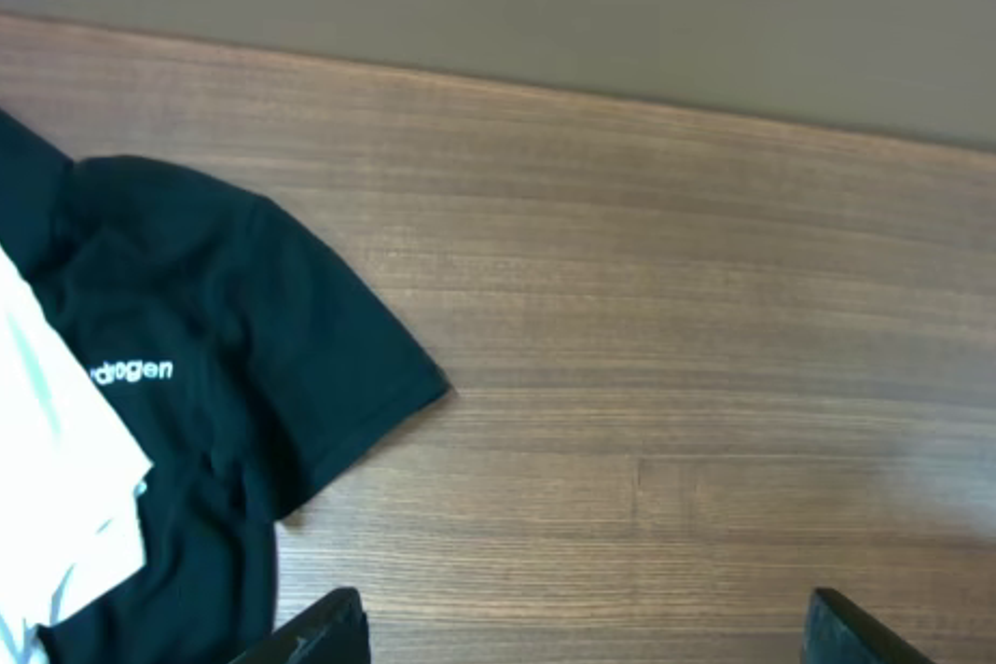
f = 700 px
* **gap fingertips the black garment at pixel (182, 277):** 0.41 metres
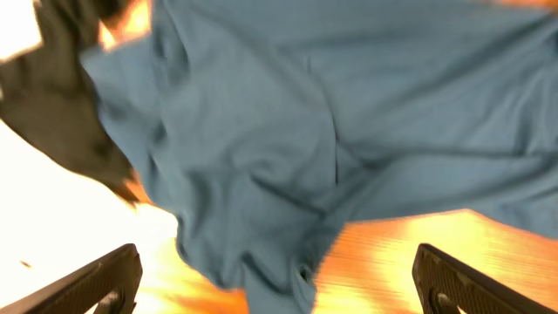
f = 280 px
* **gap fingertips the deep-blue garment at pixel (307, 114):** 0.27 metres
